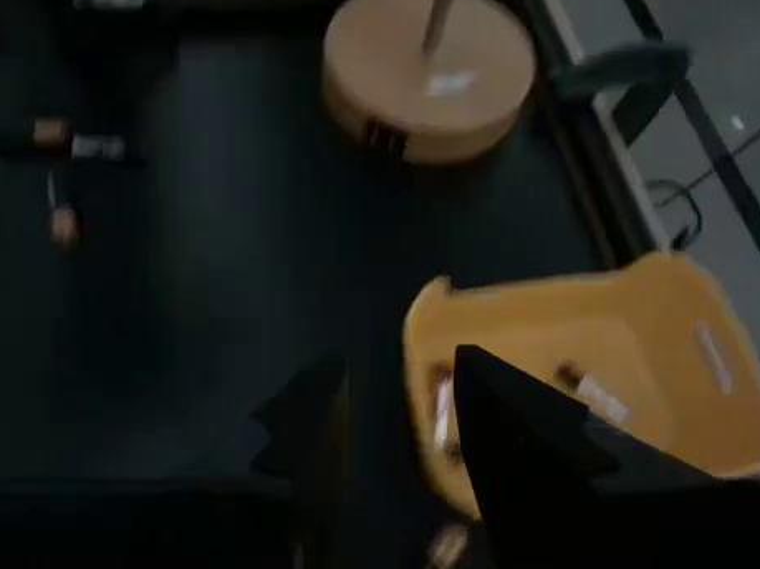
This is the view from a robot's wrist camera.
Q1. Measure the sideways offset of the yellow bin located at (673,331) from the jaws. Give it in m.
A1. I'd say 0.155 meters to the right.

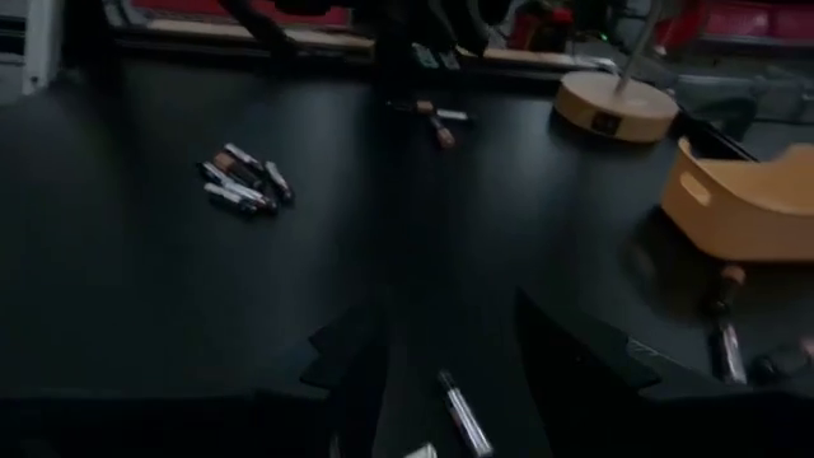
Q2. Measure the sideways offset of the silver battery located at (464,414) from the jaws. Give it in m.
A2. I'd say 0.015 meters to the right.

